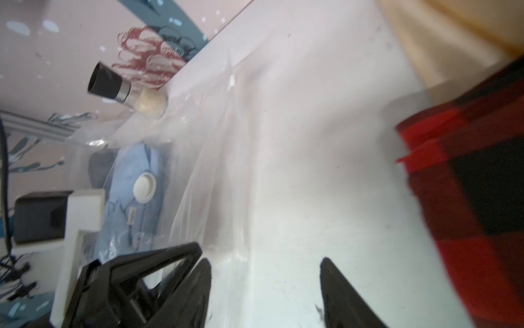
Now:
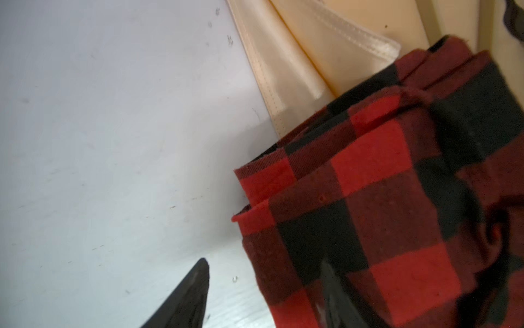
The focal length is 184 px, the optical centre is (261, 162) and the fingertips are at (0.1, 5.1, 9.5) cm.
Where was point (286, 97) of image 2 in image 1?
[447, 73]
